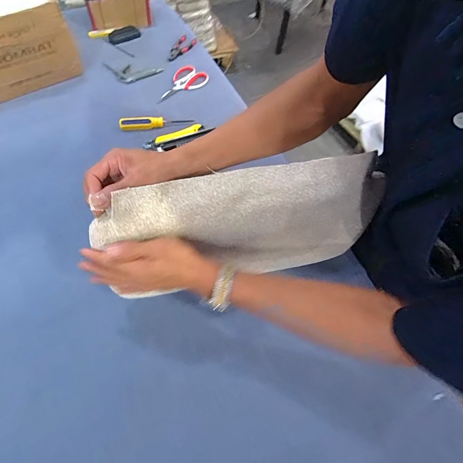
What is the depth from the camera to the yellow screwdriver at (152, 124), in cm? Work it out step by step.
Edges: (118, 124), (194, 120)
Physical size across the view ≈ 20.1 cm
Apparent size = √((194 - 118)² + (124 - 120)²) = 76 px
Focal length ≈ 280 px
Distance from the camera = focal length × physical size / apparent size = 280 × 20.1 / 76 = 74.1 cm
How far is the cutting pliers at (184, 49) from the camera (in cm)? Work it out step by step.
Edges: (169, 61), (196, 38)
Physical size across the view ≈ 12.0 cm
Apparent size = √((196 - 169)² + (61 - 38)²) = 35 px
Distance from the camera = focal length × physical size / apparent size = 280 × 12.0 / 35 = 96.0 cm
